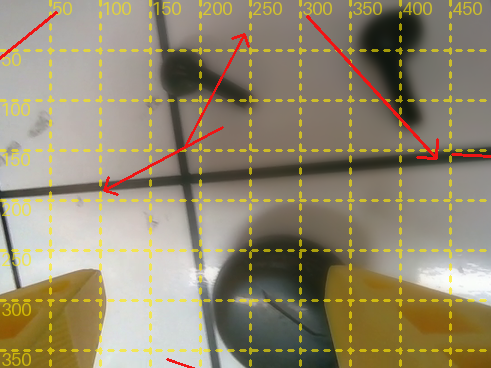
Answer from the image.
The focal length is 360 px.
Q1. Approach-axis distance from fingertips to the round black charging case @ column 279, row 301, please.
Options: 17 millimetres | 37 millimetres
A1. 17 millimetres

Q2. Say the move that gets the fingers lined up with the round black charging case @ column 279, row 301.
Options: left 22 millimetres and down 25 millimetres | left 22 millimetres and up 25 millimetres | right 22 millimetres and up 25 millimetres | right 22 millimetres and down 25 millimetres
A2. right 22 millimetres and down 25 millimetres

